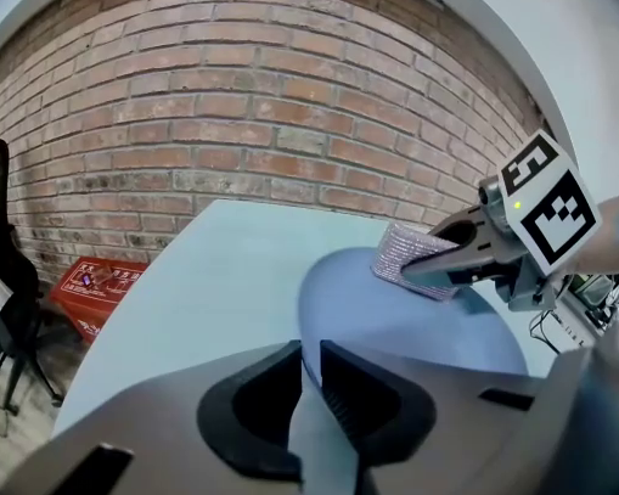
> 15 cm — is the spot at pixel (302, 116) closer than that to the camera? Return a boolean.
False
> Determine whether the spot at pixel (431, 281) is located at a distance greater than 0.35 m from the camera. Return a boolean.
False
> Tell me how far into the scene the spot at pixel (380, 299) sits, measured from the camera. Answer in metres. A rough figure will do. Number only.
0.18
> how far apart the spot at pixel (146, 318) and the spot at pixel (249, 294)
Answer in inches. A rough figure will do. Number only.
4
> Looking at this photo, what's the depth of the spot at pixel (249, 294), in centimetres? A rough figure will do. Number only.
18
